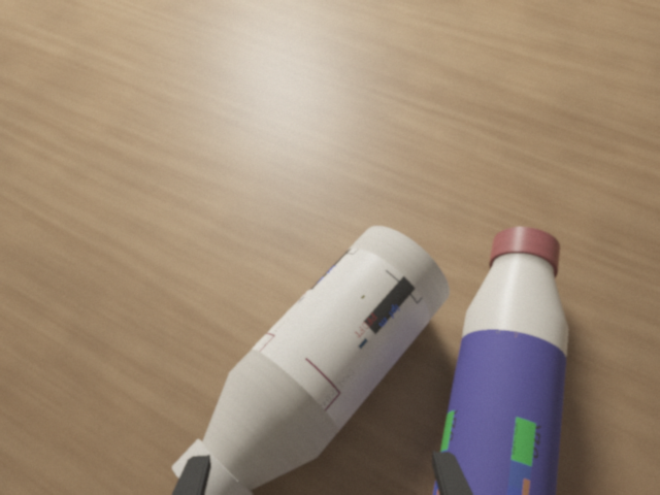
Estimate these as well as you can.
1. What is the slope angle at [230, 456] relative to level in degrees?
26
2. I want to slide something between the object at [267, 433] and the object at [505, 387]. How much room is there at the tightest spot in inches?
0.4
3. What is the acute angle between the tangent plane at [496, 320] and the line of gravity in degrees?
59
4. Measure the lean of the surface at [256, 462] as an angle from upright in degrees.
44
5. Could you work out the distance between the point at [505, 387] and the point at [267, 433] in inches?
3.5
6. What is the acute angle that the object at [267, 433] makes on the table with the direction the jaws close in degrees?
48
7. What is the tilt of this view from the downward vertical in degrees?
31
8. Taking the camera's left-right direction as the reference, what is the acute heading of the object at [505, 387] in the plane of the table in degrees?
73
